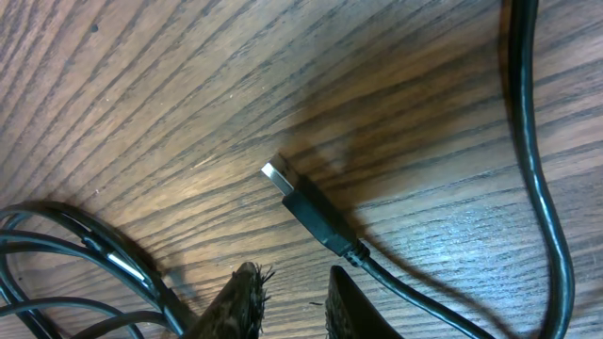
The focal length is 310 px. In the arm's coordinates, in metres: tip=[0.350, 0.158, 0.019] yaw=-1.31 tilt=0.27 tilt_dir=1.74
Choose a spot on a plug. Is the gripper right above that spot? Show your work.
Plug: pixel (306, 203)
Where the gripper would land: (318, 230)
Offset right in the picture ~ -0.002 m
Offset up in the picture ~ 0.017 m
Picture right, in the arm's axes = (cos(yaw), sin(yaw)) = (cos(-1.31), sin(-1.31)) = (0.258, -0.966)
Picture up, in the arm's axes = (-sin(yaw), cos(yaw)) = (0.966, 0.258)
Move = offset right * picture right + offset up * picture up = -0.002 * (0.258, -0.966) + 0.017 * (0.966, 0.258) = (0.016, 0.006) m
New position = tip + move = (0.350, 0.158) + (0.016, 0.006) = (0.366, 0.164) m
Length of the move = sqrt(0.016**2 + 0.006**2) = 0.017 m
Lined up (within 0.02 m)? 0.017 < 0.02, so yes
